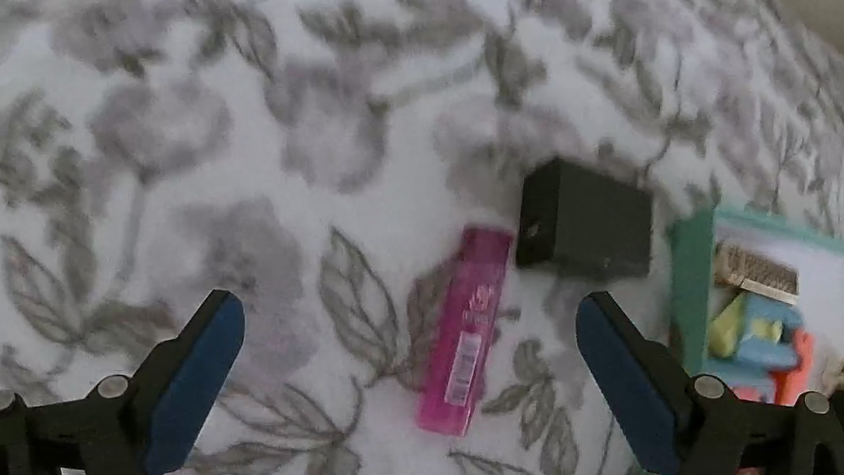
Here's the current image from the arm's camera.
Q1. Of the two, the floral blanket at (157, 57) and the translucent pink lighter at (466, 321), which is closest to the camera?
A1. translucent pink lighter

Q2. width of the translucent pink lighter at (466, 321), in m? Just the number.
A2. 0.020

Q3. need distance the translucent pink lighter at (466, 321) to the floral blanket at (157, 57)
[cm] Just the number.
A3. 17.6

